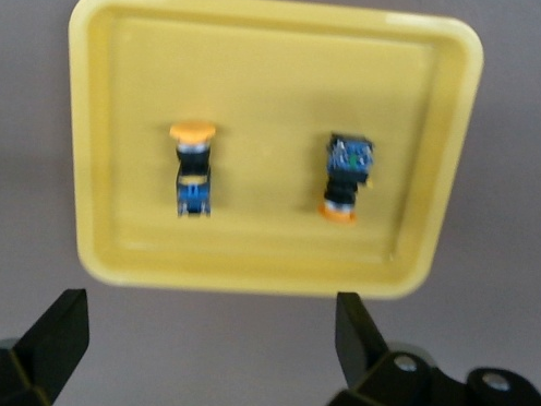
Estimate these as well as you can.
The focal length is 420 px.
Hey, how wide's the yellow tray?
Somewhere near 33.2 centimetres.
Say the depth of the yellow tray.
Estimated at 36.7 centimetres.
